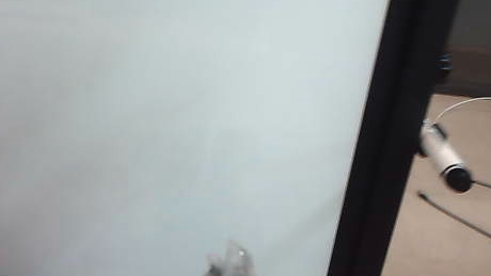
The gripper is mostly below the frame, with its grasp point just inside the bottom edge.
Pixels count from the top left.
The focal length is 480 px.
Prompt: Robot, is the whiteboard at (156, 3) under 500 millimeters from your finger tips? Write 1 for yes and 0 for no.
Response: 1

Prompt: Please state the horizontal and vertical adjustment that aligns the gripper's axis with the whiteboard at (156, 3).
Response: 62 millimeters to the left, 26 millimeters down

